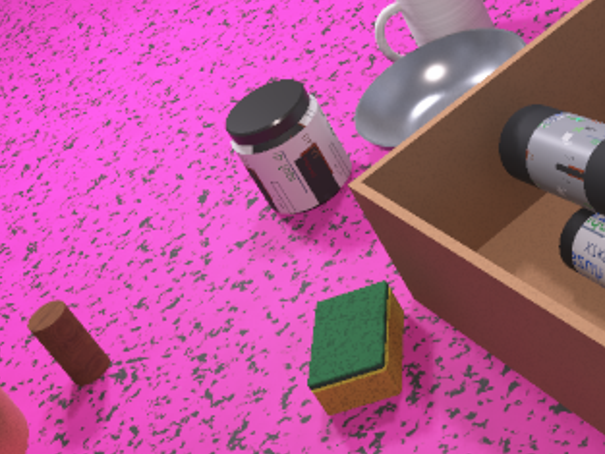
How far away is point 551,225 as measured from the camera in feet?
3.167

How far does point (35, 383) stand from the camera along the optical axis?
1.148 m

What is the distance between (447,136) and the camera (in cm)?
93.6

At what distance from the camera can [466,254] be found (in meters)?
0.792

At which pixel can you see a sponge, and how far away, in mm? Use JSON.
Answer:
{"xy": [356, 348], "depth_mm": 911}

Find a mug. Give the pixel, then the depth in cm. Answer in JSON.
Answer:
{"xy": [433, 2], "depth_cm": 117.5}
